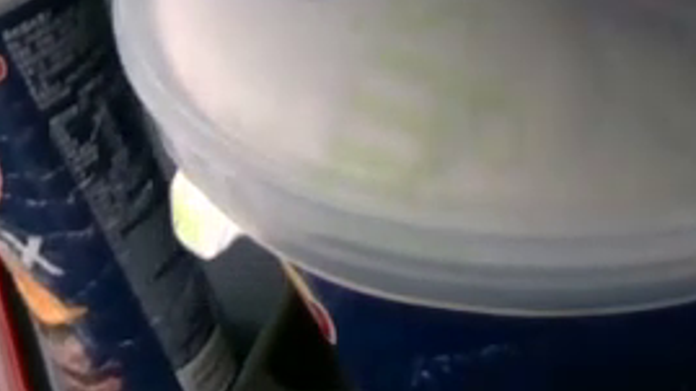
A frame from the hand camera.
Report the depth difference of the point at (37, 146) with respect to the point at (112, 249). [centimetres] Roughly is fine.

-3 centimetres

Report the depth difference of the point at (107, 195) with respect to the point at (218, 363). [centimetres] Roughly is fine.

-8 centimetres

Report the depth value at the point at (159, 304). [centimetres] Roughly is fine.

28 centimetres

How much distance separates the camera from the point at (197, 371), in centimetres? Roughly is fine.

31 centimetres

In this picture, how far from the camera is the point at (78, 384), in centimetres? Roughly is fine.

30 centimetres

